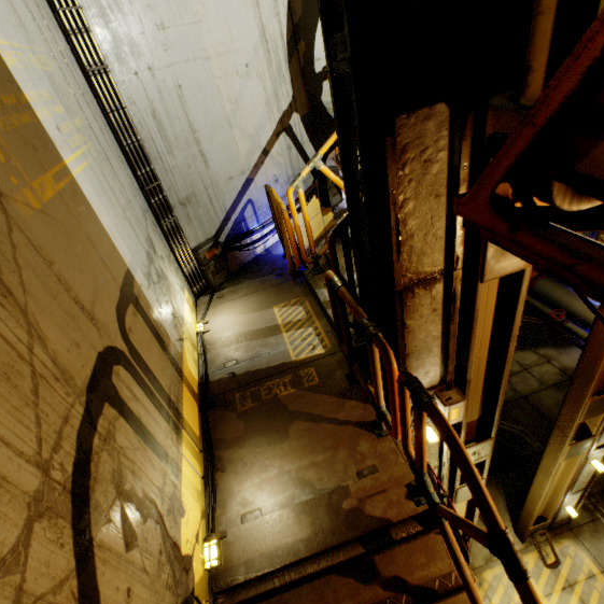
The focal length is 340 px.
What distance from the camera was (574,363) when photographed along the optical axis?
10.4 meters

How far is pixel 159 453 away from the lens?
8.70ft

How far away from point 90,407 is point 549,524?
9.00 meters

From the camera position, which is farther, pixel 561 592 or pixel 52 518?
pixel 561 592

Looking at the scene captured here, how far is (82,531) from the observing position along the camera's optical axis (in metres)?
1.58

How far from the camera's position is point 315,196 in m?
7.97

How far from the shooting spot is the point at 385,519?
2766mm

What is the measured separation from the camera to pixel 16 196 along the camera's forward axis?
198 centimetres

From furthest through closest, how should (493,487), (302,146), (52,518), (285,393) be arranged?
(493,487), (302,146), (285,393), (52,518)

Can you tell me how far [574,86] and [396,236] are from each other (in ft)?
4.28

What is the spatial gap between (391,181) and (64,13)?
4366mm

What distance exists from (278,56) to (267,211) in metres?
2.68

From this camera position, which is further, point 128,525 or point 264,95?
point 264,95

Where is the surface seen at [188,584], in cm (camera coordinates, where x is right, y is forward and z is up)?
(-81, 240, -202)

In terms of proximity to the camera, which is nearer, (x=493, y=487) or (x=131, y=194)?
(x=131, y=194)

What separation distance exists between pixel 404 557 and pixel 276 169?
635 cm

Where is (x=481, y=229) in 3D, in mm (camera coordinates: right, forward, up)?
(931, 1835, 373)

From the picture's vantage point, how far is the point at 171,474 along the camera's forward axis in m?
2.73

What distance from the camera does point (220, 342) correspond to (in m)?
5.00

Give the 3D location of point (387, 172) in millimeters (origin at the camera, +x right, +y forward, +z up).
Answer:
(510, 2124, 780)

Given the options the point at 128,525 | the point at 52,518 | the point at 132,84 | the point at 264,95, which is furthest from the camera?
the point at 264,95

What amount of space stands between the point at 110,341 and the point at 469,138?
278 cm

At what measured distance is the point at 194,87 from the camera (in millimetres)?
5208
